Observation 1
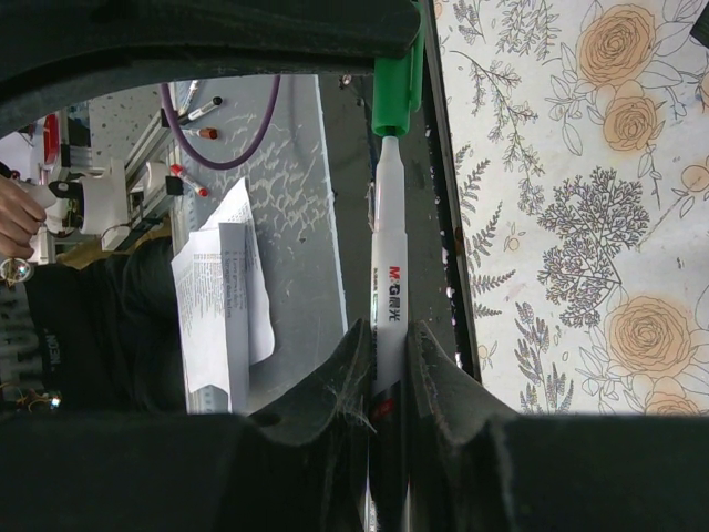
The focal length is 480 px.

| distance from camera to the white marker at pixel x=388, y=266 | 132 mm |
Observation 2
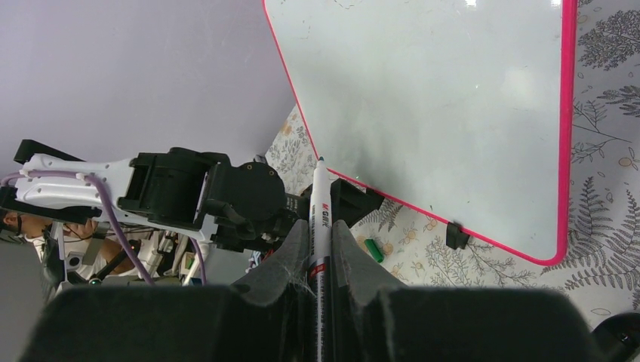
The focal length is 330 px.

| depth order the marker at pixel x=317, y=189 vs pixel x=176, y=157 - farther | pixel x=176, y=157 |
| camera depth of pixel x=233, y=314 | 32 mm |
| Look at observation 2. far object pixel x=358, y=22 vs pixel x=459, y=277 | pixel x=459, y=277 |
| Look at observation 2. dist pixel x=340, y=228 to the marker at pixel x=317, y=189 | 38 mm |
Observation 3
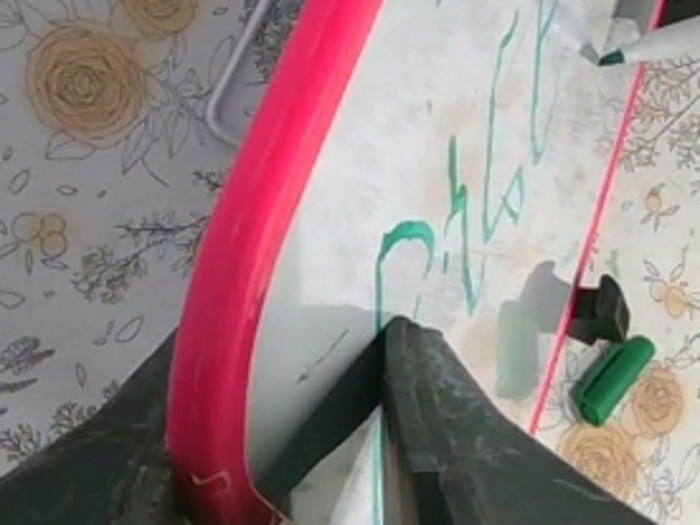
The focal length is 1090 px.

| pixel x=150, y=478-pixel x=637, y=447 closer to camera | pixel x=150, y=478 |
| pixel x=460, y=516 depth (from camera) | 84 mm |
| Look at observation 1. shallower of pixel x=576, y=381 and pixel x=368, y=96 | pixel x=576, y=381 |
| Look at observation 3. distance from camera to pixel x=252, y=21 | 378 mm |
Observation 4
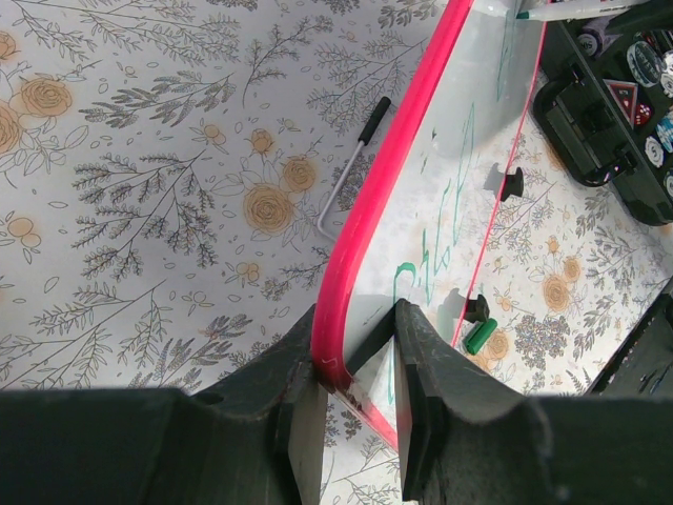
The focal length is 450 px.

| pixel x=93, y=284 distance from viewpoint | 301 mm |
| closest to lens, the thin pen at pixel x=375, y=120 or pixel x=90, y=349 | pixel x=90, y=349 |
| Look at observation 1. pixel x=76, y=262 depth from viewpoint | 1108 mm |
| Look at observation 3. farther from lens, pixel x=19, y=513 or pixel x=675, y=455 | pixel x=675, y=455 |
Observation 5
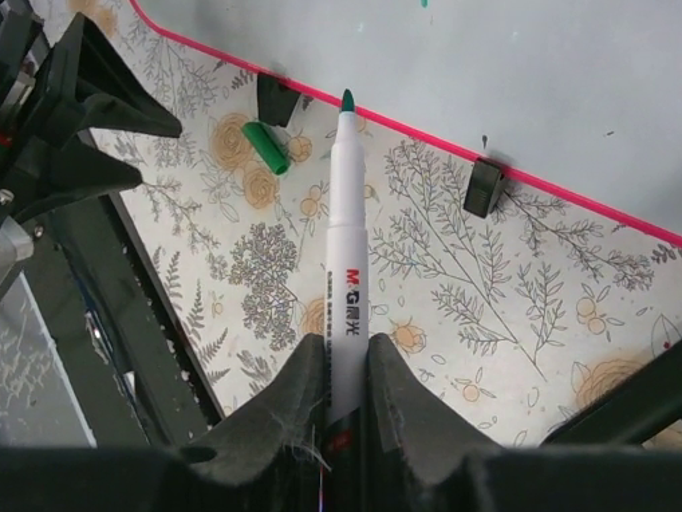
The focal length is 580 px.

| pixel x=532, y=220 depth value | 302 mm |
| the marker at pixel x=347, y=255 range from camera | 132 mm |
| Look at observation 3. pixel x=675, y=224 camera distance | 461 mm |
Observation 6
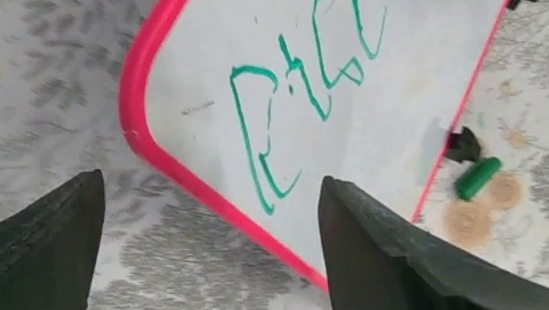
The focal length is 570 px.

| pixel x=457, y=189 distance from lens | 450 mm |
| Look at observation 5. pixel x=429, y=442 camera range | 78 mm |
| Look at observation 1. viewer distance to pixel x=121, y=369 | 1054 mm |
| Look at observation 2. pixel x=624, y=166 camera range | 285 mm |
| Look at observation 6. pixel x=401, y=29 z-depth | 290 mm |
